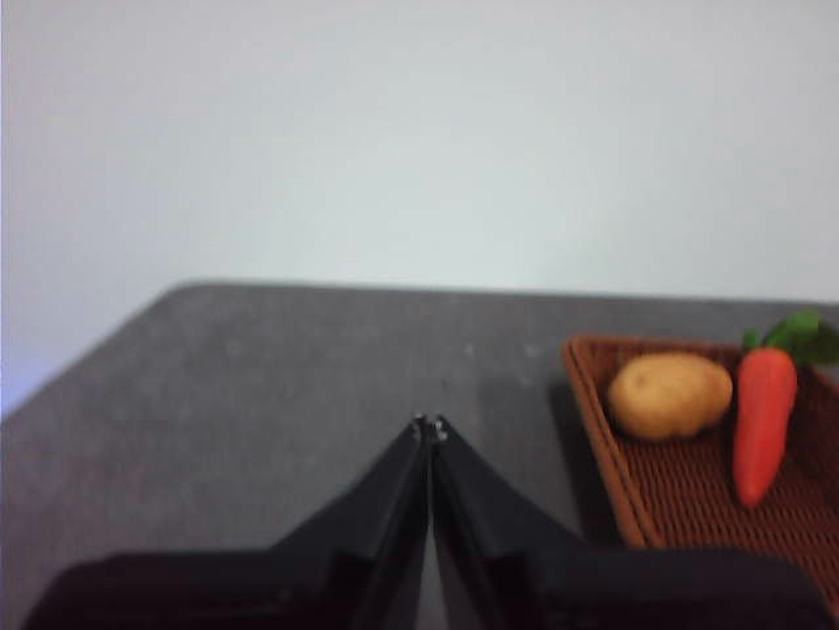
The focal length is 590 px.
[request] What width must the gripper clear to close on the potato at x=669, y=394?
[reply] 6.1 cm.
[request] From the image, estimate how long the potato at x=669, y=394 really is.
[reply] 8.6 cm.
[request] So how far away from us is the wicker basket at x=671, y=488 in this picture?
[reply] 40.0 cm.
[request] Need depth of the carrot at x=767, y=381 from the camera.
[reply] 42.9 cm.
